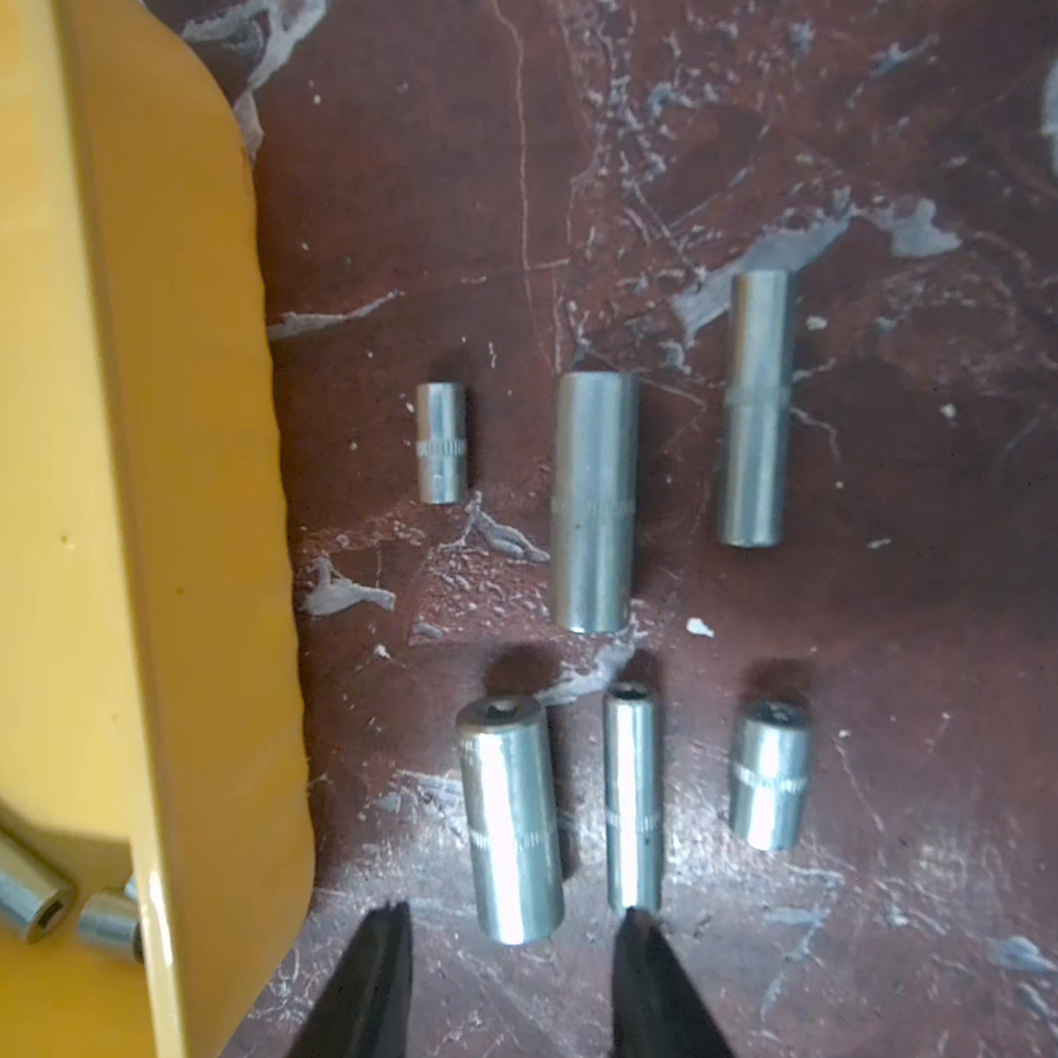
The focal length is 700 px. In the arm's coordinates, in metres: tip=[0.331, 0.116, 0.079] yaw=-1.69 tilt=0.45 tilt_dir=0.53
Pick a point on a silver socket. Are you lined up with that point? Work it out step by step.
Silver socket: pixel (502, 725)
Spot straight below the gripper: (592, 747)
Offset right in the picture ~ -0.016 m
Offset up in the picture ~ 0.009 m
Picture right, in the arm's axes = (cos(yaw), sin(yaw)) = (cos(-1.69), sin(-1.69)) = (-0.119, -0.993)
Picture up, in the arm's axes = (-sin(yaw), cos(yaw)) = (0.993, -0.119)
Move = offset right * picture right + offset up * picture up = -0.016 * (-0.119, -0.993) + 0.009 * (0.993, -0.119) = (0.011, 0.015) m
New position = tip + move = (0.331, 0.116) + (0.011, 0.015) = (0.342, 0.131) m
Length of the move = sqrt(0.011**2 + 0.015**2) = 0.019 m
Lined up (within 0.02 m)? 0.019 < 0.02, so yes
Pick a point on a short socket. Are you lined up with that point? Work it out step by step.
Short socket: pixel (773, 734)
Spot straight below the gripper: (592, 747)
Offset right in the picture ~ 0.037 m
Offset up in the picture ~ 0.011 m
Picture right, in the arm's axes = (cos(yaw), sin(yaw)) = (cos(-1.69), sin(-1.69)) = (-0.119, -0.993)
Picture up, in the arm's axes = (-sin(yaw), cos(yaw)) = (0.993, -0.119)
Move = offset right * picture right + offset up * picture up = 0.037 * (-0.119, -0.993) + 0.011 * (0.993, -0.119) = (0.007, -0.038) m
New position = tip + move = (0.331, 0.116) + (0.007, -0.038) = (0.338, 0.078) m
Length of the move = sqrt(0.007**2 + (-0.038)**2) = 0.039 m
Lined up (within 0.02 m)? 0.039 >= 0.02, so no
